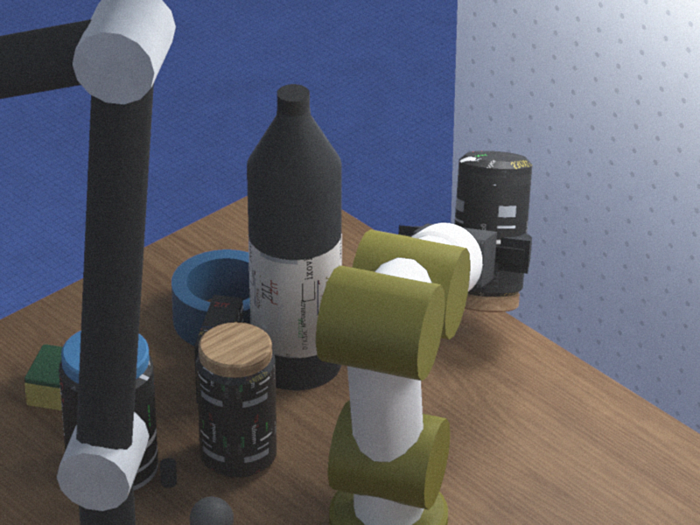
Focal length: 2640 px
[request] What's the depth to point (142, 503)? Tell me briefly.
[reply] From the viewpoint of this photo, point (142, 503) is 2.41m away.
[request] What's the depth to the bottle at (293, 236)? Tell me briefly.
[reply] From the viewpoint of this photo, the bottle at (293, 236) is 2.44m away.
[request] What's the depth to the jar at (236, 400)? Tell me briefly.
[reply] From the viewpoint of this photo, the jar at (236, 400) is 2.38m away.
